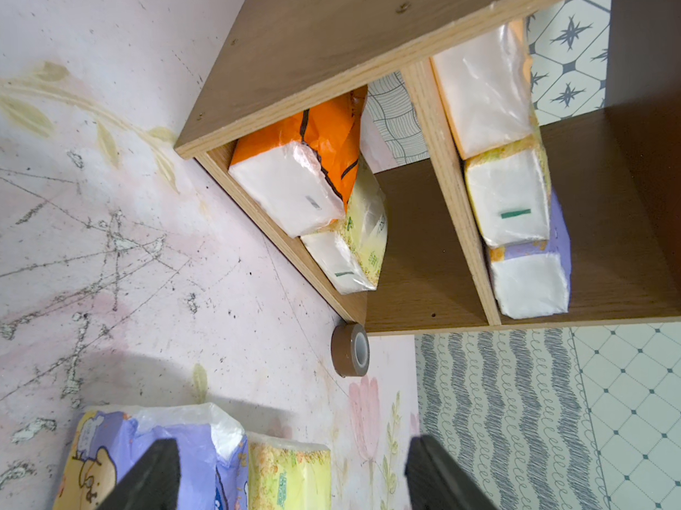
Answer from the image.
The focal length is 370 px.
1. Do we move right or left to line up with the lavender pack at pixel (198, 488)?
Left
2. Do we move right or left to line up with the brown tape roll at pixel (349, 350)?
Right
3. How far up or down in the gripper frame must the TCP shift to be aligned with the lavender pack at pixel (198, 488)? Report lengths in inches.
3.7 inches down
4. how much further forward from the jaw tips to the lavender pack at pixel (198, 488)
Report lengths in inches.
2.0 inches
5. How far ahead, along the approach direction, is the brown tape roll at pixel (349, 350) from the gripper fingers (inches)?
10.2 inches
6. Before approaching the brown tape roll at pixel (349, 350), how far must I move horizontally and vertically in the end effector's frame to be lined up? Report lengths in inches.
2.4 inches to the right; 7.6 inches down
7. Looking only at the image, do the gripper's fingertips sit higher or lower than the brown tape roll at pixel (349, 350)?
Lower
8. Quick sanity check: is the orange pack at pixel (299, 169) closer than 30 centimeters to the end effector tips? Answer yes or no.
Yes
